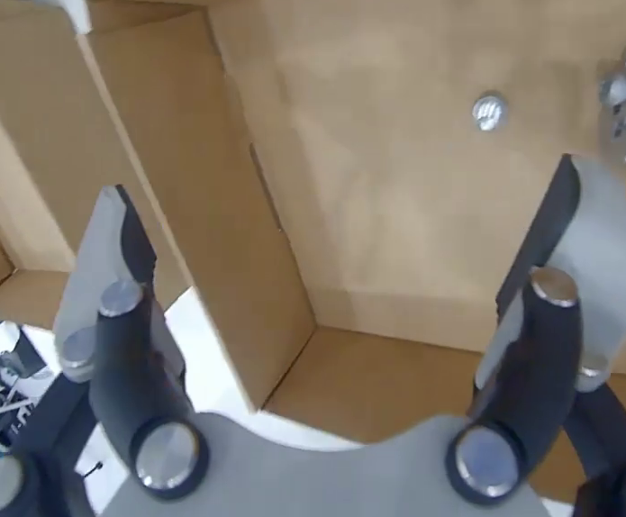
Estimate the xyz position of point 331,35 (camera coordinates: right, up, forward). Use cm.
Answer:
(1.0, 9.5, 17.0)

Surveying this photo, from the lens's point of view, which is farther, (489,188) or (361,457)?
(489,188)

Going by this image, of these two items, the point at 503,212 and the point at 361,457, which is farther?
the point at 503,212

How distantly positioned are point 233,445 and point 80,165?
238 millimetres

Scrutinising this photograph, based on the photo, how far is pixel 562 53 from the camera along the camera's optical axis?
137 mm

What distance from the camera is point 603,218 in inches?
3.26

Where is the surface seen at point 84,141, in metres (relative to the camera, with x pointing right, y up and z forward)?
(-0.136, 0.070, 0.253)

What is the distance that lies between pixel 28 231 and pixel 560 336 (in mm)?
485

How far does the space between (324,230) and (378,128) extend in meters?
0.07

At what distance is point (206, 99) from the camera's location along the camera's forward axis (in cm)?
19.5

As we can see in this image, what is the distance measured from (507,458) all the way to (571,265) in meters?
0.04

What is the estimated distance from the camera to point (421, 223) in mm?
205

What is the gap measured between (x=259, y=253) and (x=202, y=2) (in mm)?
129

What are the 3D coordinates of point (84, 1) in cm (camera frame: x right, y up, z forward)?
(-8.3, 9.2, 14.1)

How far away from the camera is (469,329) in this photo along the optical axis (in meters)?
0.23

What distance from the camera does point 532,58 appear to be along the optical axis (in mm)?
142

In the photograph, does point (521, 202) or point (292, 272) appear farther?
point (292, 272)

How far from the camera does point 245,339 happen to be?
23.4 cm

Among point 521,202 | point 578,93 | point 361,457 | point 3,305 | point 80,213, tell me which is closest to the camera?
point 361,457

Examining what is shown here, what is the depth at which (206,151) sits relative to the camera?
20.0 cm

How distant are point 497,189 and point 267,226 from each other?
119 mm

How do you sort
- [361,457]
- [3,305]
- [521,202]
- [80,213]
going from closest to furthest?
[361,457] < [521,202] < [80,213] < [3,305]

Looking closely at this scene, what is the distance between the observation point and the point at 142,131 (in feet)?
0.56
